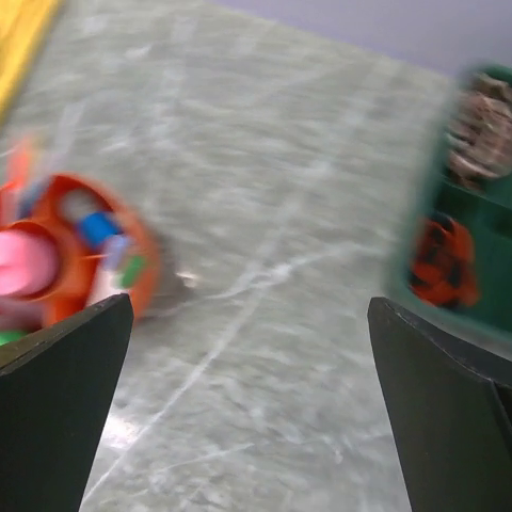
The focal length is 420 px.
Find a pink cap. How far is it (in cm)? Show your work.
Position in the image: (11, 261)
Opposite edges: (8, 231), (11, 295)
Apparent span = sqrt((11 - 8)^2 + (295 - 231)^2) = 64 px
True span ≈ 4.2 cm
Distance = focal length * true span / apparent span = 420 * 4.2 / 64 = 27.6 cm
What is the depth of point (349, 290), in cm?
42.5
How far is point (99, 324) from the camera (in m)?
0.123
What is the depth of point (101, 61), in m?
0.465
